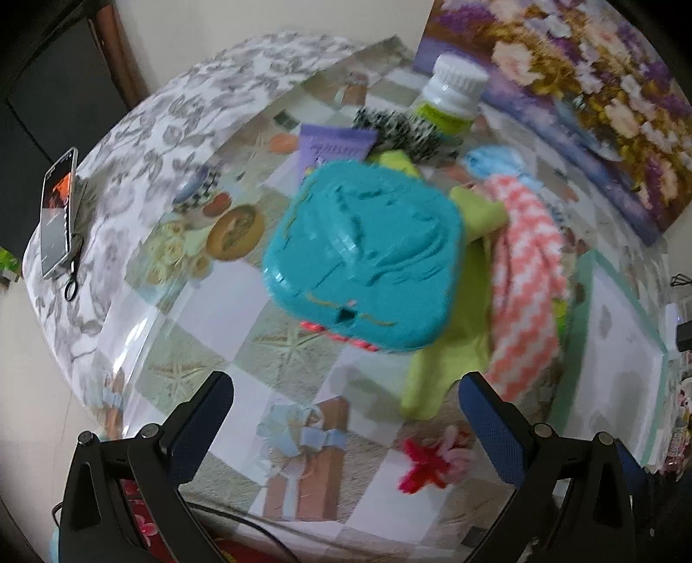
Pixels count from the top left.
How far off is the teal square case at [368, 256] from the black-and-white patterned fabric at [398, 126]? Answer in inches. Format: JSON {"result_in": 6.2}
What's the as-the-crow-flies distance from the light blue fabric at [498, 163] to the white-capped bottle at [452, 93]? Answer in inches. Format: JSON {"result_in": 3.5}
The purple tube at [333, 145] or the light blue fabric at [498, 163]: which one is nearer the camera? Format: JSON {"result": "purple tube"}
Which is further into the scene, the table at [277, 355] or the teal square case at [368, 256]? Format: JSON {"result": "table"}
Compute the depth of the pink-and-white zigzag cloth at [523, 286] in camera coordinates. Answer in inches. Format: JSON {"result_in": 6.0}
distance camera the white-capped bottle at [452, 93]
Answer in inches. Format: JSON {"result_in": 6.7}
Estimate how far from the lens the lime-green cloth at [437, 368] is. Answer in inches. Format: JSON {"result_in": 6.5}
